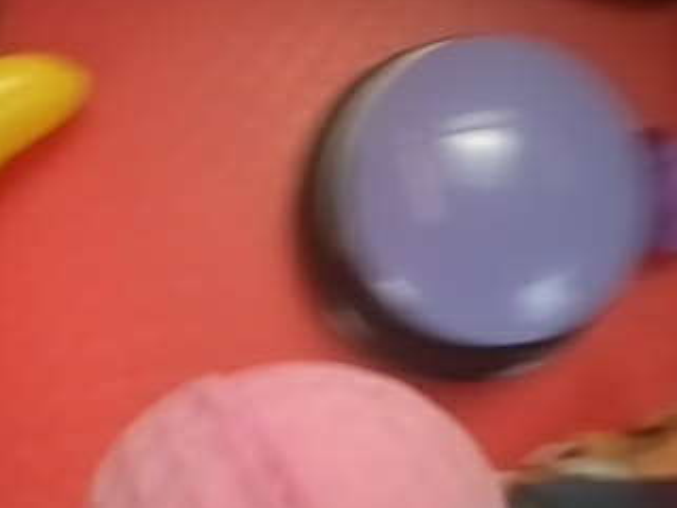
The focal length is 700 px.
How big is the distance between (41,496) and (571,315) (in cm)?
13.8

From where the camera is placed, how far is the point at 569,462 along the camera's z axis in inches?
6.81

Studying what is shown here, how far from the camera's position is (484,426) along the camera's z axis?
18.7cm

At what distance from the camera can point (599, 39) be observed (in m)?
0.214

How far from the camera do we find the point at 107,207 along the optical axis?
0.183 metres

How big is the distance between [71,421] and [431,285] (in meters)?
0.097

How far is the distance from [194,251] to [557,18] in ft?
0.412

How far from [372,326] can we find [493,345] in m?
0.029

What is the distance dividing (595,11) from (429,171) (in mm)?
94

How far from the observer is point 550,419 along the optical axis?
190 millimetres

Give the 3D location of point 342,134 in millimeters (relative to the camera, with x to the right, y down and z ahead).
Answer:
(1, -28, 168)

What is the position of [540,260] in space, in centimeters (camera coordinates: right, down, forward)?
(4.6, 0.1, 16.3)

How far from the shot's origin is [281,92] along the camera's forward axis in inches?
7.70

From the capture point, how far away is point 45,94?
0.561 feet

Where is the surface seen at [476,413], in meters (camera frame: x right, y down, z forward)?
(0.037, 0.043, 0.187)

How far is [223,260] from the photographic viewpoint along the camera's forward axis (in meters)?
0.185

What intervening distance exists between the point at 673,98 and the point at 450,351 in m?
0.111

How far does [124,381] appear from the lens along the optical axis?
0.175 meters
